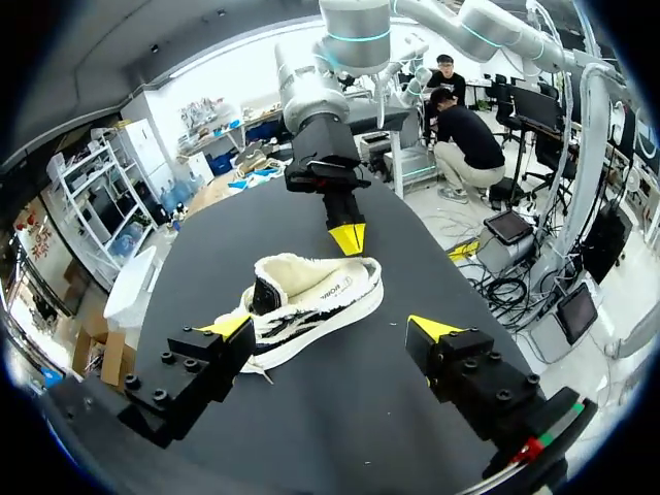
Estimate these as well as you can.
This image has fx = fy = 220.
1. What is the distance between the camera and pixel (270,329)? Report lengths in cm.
23.2 cm
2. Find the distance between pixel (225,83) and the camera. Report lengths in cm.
325.6 cm
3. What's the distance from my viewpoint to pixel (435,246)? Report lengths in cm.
34.9 cm
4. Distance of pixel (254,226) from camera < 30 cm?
No
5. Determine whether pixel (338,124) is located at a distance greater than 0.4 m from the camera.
No
